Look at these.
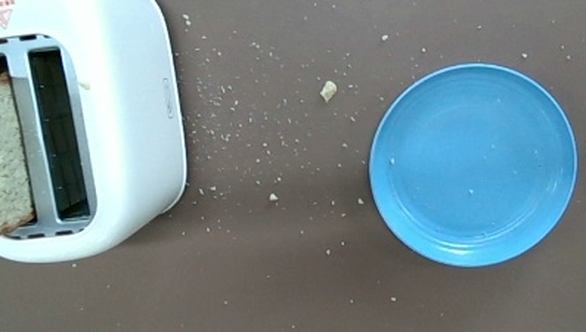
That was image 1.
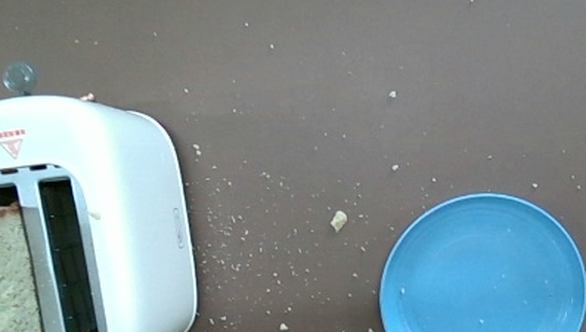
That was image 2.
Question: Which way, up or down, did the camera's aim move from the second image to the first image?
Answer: down

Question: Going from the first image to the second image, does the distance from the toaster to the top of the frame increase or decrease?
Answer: increase

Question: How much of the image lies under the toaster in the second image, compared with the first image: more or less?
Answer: less

